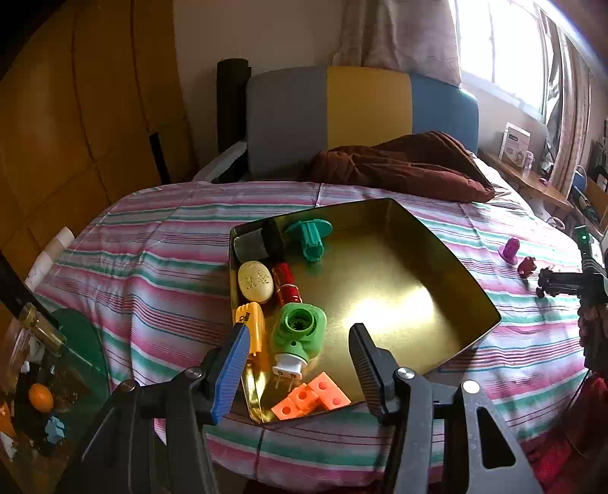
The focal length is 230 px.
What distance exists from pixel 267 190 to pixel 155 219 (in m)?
0.291

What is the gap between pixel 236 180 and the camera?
1.075 m

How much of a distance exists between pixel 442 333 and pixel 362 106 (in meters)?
0.948

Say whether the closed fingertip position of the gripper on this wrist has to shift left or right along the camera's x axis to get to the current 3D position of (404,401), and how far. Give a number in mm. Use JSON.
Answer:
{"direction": "right", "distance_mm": 35}

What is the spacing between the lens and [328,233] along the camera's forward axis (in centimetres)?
37.1

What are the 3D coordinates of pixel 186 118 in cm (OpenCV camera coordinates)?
(-70.4, -92.0, 112.8)

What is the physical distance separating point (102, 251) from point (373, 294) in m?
0.595

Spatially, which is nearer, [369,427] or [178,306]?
[369,427]

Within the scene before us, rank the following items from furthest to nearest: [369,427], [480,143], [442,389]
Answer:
[480,143] → [369,427] → [442,389]

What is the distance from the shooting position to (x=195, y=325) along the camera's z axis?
0.276 m

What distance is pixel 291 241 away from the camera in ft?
1.206

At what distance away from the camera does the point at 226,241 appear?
398 mm

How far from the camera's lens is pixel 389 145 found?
66.9cm

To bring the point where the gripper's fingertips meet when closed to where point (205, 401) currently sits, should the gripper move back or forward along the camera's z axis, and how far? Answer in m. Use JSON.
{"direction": "back", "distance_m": 0.067}

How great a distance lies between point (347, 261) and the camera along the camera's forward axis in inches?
13.36

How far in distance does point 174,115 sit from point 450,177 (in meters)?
1.390

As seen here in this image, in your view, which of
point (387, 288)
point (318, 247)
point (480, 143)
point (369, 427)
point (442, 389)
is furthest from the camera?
point (480, 143)

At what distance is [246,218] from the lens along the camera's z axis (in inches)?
17.61

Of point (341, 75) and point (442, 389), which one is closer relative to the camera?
point (442, 389)

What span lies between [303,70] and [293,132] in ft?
1.023

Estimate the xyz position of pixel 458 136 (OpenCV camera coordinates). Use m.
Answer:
(0.733, -0.599, 0.772)

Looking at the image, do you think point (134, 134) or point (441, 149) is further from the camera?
point (134, 134)

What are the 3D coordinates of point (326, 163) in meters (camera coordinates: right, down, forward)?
(0.065, -0.240, 0.510)

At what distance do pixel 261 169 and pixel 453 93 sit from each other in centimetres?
101.1

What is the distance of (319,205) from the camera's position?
46.0 centimetres

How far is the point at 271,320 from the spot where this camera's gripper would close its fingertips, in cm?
14.5

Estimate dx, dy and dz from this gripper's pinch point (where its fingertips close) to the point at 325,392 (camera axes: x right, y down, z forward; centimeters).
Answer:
(2.3, 7.7, 5.4)
